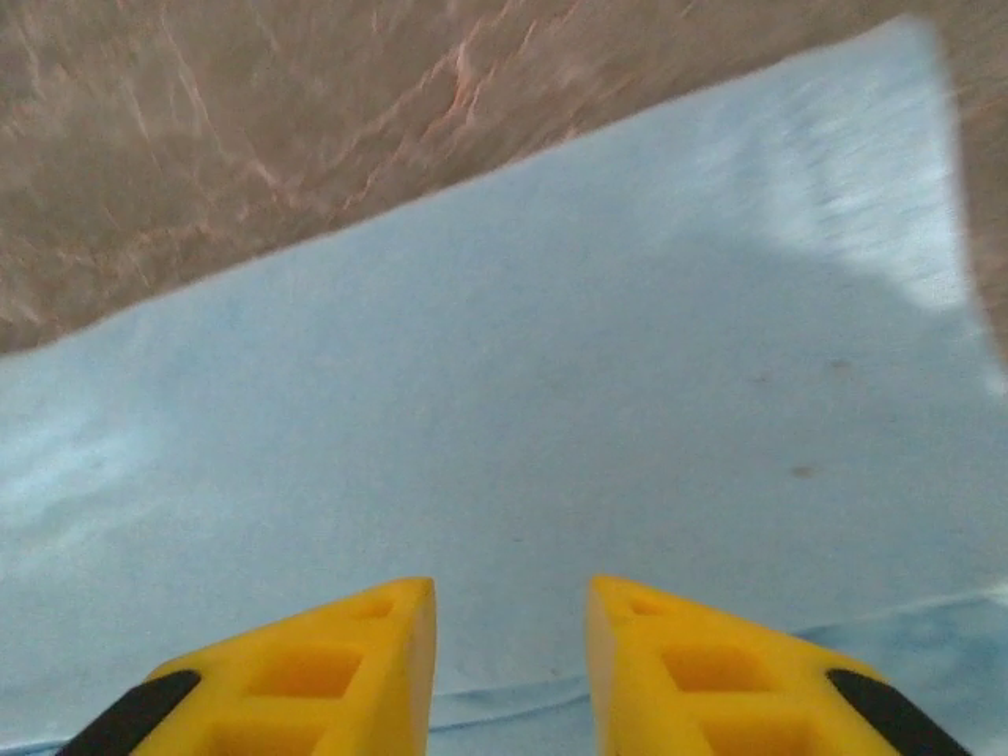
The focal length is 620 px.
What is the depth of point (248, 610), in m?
0.150
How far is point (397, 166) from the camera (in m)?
0.142
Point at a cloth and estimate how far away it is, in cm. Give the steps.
Location: (678, 353)
Edge pixels: (414, 204), (554, 704)
Size in the image = sqrt((554 - 414)**2 + (704 - 204)**2) = 519 px
Actual size ~ 11.7 cm
Depth = focal length * actual size / size in the image = 620 * 11.7 / 519 = 14.0 cm
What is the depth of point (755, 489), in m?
0.128
